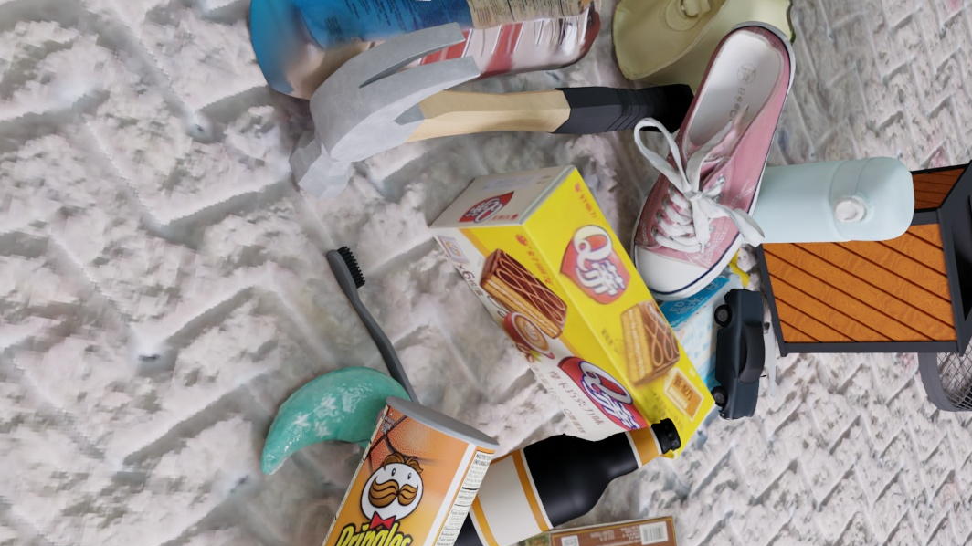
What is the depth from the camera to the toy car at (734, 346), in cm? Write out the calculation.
Opposite edges: (740, 289), (736, 418)
Physical span across the view ≈ 11.0 cm
Apparent span = √((740 - 736)² + (418 - 289)²) = 129 px
Focal length ≈ 840 px
Depth = focal length · physical span / apparent span = 840 · 11.0 / 129 = 71.6 cm
